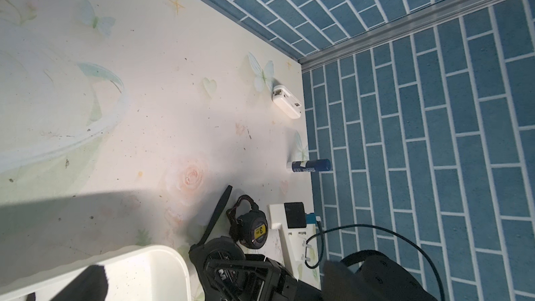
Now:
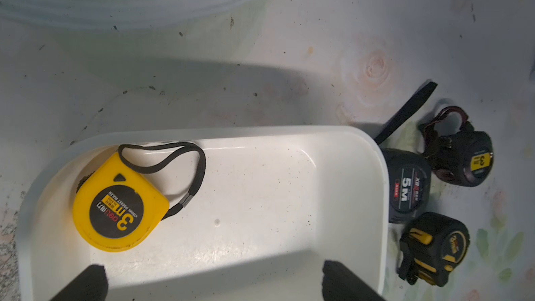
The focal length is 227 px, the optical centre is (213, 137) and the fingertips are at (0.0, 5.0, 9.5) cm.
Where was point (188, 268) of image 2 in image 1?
out of view
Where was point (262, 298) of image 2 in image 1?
out of view
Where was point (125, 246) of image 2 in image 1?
out of view
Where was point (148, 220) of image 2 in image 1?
out of view
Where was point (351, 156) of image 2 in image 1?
[167, 263]
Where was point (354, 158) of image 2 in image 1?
[169, 260]
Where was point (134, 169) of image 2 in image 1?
out of view
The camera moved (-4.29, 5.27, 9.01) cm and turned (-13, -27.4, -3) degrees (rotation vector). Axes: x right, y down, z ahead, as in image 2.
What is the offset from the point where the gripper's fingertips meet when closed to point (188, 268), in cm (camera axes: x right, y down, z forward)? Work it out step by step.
In image 1: out of view, so can't triangulate
Estimated depth ≈ 20.0 cm
Right of the camera ≈ -2.2 cm
Down from the camera ≈ 10.7 cm
From the fingertips = (right, down, depth) − fingertips = (-2.2, 10.7, 20.0) − (0.0, 5.0, 9.5) = (-2.2, 5.7, 10.5) cm
Would the fingertips close on that exact spot? no
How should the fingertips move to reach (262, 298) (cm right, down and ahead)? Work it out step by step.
In image 1: out of view, so can't triangulate
Estimated depth ≈ 21.7 cm
Right of the camera ≈ 4.7 cm
Down from the camera ≈ 14.4 cm
From the fingertips = (right, down, depth) − fingertips = (4.7, 14.4, 21.7) − (0.0, 5.0, 9.5) = (4.7, 9.4, 12.2) cm
Would the fingertips close on that exact spot? no
